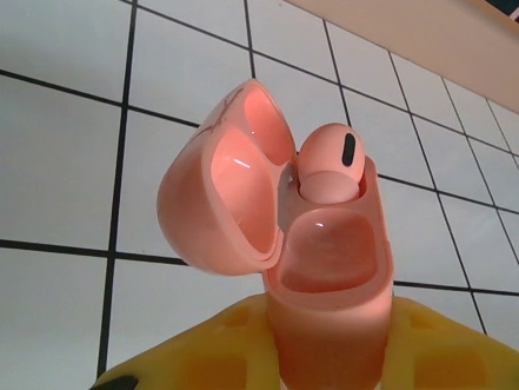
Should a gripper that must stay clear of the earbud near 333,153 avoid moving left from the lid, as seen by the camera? no
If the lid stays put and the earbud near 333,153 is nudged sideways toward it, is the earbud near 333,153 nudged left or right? left
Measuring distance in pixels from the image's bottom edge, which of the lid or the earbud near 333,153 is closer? the lid
